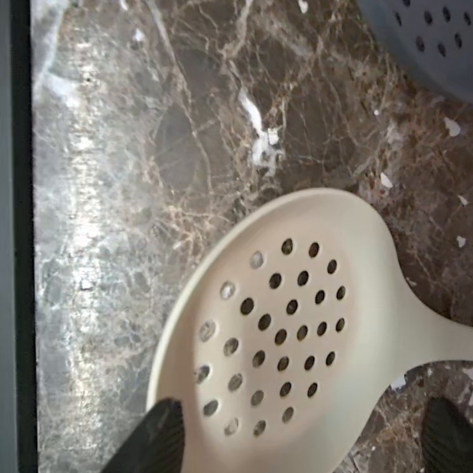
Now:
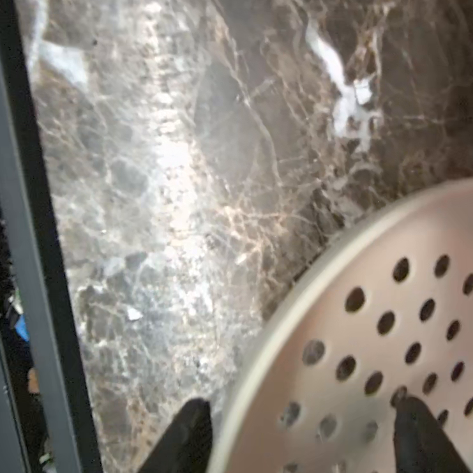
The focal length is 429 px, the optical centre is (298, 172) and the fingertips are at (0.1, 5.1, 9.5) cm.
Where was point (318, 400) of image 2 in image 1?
[227, 324]
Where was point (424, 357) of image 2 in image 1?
[299, 312]
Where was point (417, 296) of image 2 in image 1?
[296, 267]
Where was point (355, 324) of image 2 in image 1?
[255, 276]
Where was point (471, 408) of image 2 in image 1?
[330, 359]
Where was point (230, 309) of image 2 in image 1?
[164, 283]
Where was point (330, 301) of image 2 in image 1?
[239, 255]
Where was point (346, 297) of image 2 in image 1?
[250, 256]
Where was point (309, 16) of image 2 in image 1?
[242, 84]
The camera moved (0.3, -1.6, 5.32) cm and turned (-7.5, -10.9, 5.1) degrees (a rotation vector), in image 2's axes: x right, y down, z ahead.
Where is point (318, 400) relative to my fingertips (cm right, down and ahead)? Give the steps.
Match in image 1: (227, 324)
Lens distortion: small
With the camera's turn undone = (227, 324) rotated by (7.5, 10.9, -5.1) degrees = (321, 264)
Parallax in y = 264 − 400 = -136 px
Pixels from centre = 264 − 172 = 92 px
Depth = (focal length × move down − pixels from centre × move ahead) / parallax = (429 × (-1.6) − 92 × 5.32) / (-136) = (-686.4 − 489.44) / (-136) = -1175.84 / (-136) = 8.6 cm
Right of the camera ≈ 0.4 cm
Down from the camera ≈ 4.3 cm
From the fingertips = (right, down, depth) − fingertips = (0.4, 4.3, 8.6) − (0.1, 5.1, 9.5) = (0.3, -0.8, -0.9) cm
Between the fingers? maybe
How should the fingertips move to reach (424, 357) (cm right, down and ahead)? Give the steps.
Match in image 1: (299, 312)
Lens distortion: small
With the camera's turn undone = (299, 312) rotated by (7.5, 10.9, -5.1) degrees = (390, 250)
Parallax in y = 250 − 357 = -107 px
Pixels from centre = 250 − 172 = 78 px
Depth = (focal length × move down − pixels from centre × move ahead) / parallax = (429 × (-1.6) − 78 × 5.32) / (-107) = (-686.4 − 414.96) / (-107) = -1101.36 / (-107) = 10.3 cm
Right of the camera ≈ 3.0 cm
Down from the camera ≈ 4.1 cm
From the fingertips = (right, down, depth) − fingertips = (3.0, 4.1, 10.3) − (0.1, 5.1, 9.5) = (2.9, -1.0, 0.8) cm
Between the fingers? maybe
